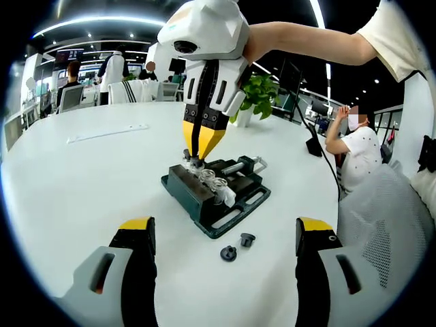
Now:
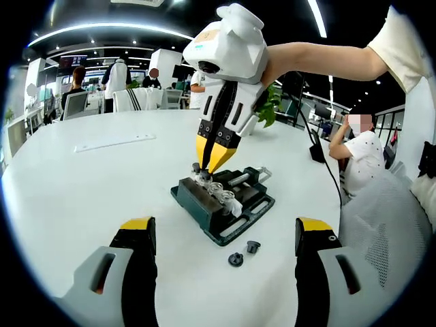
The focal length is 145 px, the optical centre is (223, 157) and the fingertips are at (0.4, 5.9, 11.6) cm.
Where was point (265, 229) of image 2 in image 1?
[260, 222]
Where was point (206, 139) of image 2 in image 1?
[193, 123]
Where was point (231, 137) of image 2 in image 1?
[217, 118]
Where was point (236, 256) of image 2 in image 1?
[229, 250]
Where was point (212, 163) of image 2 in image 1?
[201, 147]
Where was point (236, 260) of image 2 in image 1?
[229, 254]
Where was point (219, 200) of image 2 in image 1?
[210, 188]
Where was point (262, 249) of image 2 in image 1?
[257, 243]
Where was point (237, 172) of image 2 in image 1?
[231, 161]
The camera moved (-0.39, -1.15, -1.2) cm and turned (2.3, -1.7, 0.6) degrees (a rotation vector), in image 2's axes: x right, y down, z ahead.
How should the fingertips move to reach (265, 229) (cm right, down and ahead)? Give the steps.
In image 1: (260, 222)
Lens distortion: too large to triangulate
Estimated depth ≈ 20.1 cm
Right of the camera ≈ 6.6 cm
Down from the camera ≈ 11.4 cm
From the fingertips = (right, down, depth) - fingertips = (6.6, 11.4, 20.1) - (0.4, 5.9, 11.6) = (6.2, 5.5, 8.5) cm
Would closing now pinch that exact spot? no
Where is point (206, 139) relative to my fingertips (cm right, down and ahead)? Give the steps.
In image 1: (193, 123)
Lens distortion: small
With the camera's turn undone = (193, 123) rotated by (-2.3, 1.7, -0.6) degrees = (197, 130)
Disparity in x = 197 - 206 = -9 px, too small to triangulate
Estimated depth ≈ 18.9 cm
Right of the camera = (x - centre x) × depth / focal length = (206 - 223) × 18.9 / 145 = -2.2 cm
Down from the camera = (y - centre y) × depth / focal length = (139 - 157) × 18.9 / 145 = -2.3 cm
From the fingertips = (right, down, depth) - fingertips = (-2.2, -2.3, 18.9) - (0.4, 5.9, 11.6) = (-2.6, -8.2, 7.3) cm
Would closing now pinch that exact spot? no
